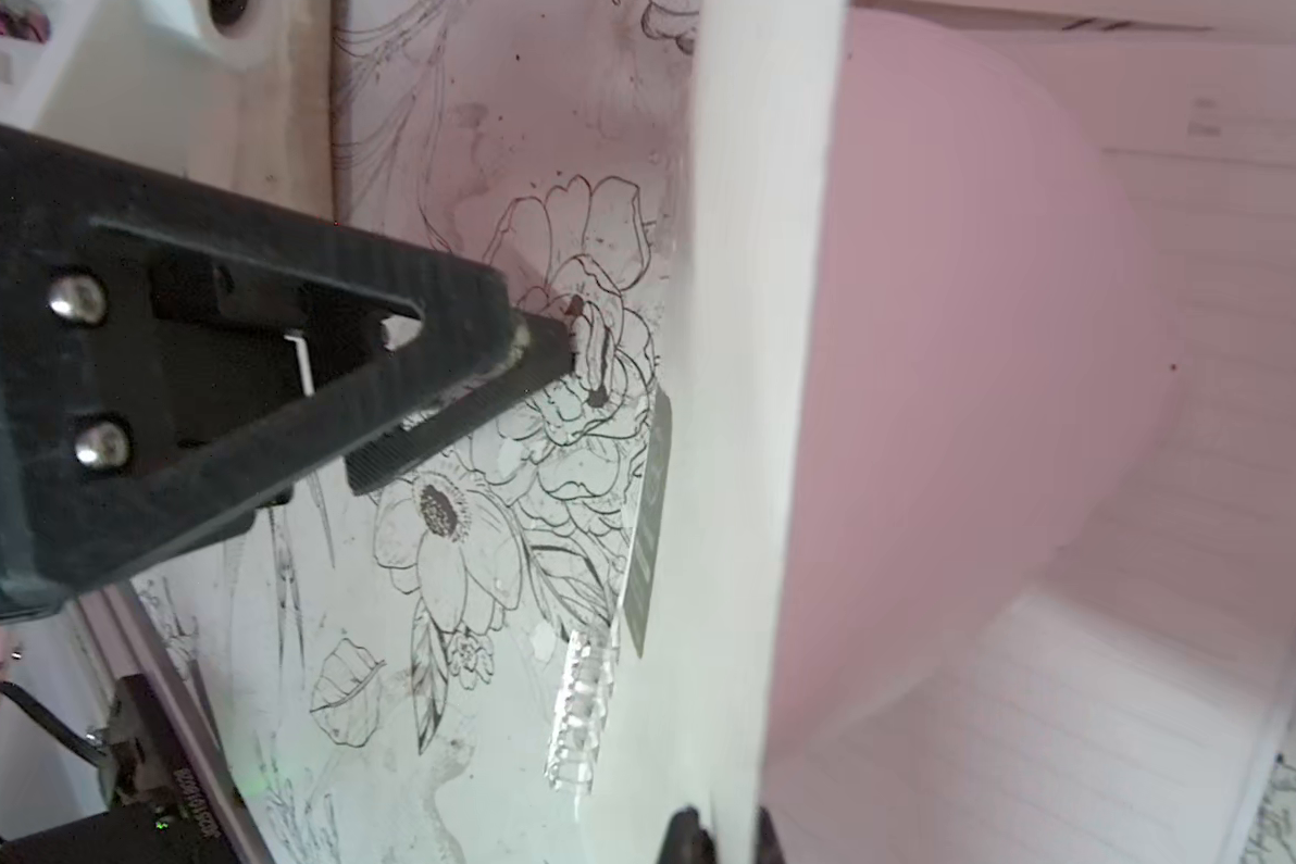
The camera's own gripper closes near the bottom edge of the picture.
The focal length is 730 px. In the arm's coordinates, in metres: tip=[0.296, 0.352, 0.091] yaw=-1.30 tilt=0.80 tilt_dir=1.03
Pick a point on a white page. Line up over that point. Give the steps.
White page: pixel (1012, 831)
Going straight down, the gripper lands at: (937, 712)
Error right in the picture ≈ 0.015 m
Error up in the picture ≈ -0.021 m
Picture right, in the arm's axes = (cos(yaw), sin(yaw)) = (cos(-1.30), sin(-1.30)) = (0.267, -0.964)
Picture up, in the arm's axes = (-sin(yaw), cos(yaw)) = (0.964, 0.267)
Move = error right × picture right + error up × picture up = 0.015 × (0.267, -0.964) + (-0.021) × (0.964, 0.267) = (-0.016, -0.020) m
Goal = tip + move = (0.296, 0.352) + (-0.016, -0.020) = (0.280, 0.332) m
Length of the move = √((-0.016)² + (-0.020)²) = 0.026 m
Lined up before moving (within 0.02 m)? 0.026 ≥ 0.02, so no
